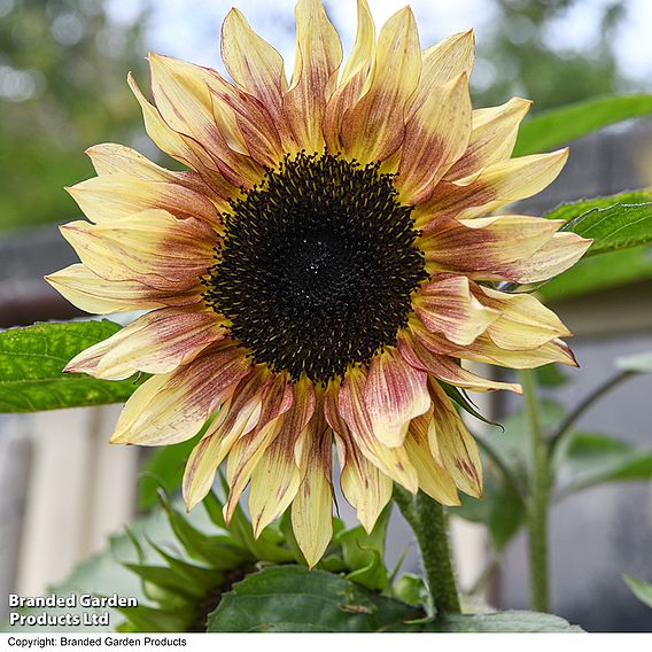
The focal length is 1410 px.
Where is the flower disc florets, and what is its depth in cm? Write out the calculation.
Pixel: (317, 265)
Opposite edges: (278, 371), (354, 162)
Size in the image = √((354 − 278)² + (371 − 162)²) = 222 px
Real size ≈ 6.6 cm
Distance = focal length × real size ÷ size in the image = 1410 × 6.6 ÷ 222 = 41.9 cm
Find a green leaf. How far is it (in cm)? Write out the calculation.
Pixel: (307, 605)
Opposite edges: (219, 603), (421, 612)
Size in the image = √((421 − 219)² + (612 − 603)²) = 202 px
Real size ≈ 6.1 cm
Distance = focal length × real size ÷ size in the image = 1410 × 6.1 ÷ 202 = 42.6 cm
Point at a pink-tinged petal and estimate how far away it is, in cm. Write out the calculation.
Pixel: (152, 343)
Opposite edges: (64, 370), (222, 320)
Size in the image = √((222 − 64)² + (370 − 320)²) = 166 px
Real size ≈ 4.7 cm
Distance = focal length × real size ÷ size in the image = 1410 × 4.7 ÷ 166 = 39.9 cm
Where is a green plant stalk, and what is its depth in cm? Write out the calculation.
Pixel: (537, 497)
Opposite edges: (530, 371), (542, 610)
Size in the image = √((542 − 530)² + (610 − 371)²) = 239 px
Real size ≈ 9.2 cm
Distance = focal length × real size ÷ size in the image = 1410 × 9.2 ÷ 239 = 54.3 cm
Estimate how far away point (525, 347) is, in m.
0.373
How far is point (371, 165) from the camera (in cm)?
40.7
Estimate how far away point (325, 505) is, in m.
0.395
